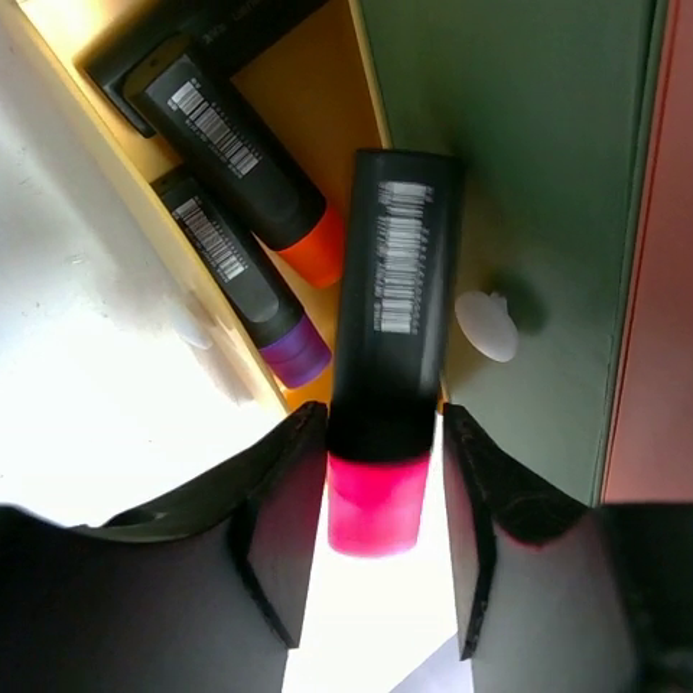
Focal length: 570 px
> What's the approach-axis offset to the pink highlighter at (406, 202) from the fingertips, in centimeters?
Roughly 1.9cm
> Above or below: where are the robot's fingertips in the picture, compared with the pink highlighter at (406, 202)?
Below
